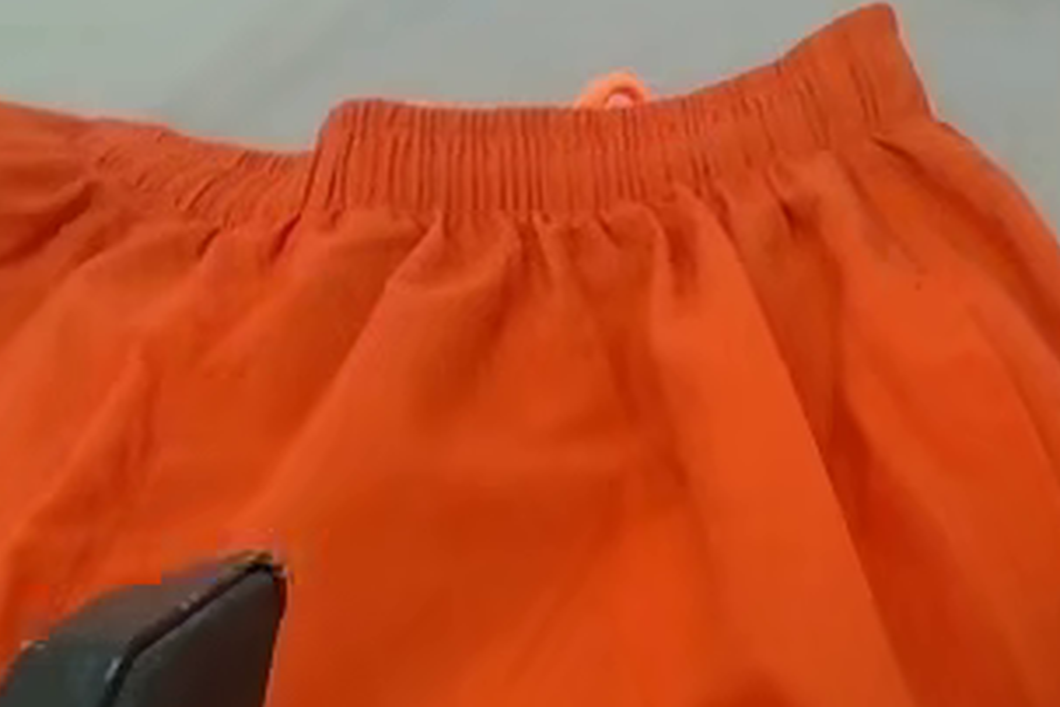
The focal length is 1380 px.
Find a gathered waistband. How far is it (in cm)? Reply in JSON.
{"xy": [844, 82], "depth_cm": 27.3}
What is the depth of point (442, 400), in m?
0.234
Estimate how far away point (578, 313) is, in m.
0.248
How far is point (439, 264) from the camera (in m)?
0.256
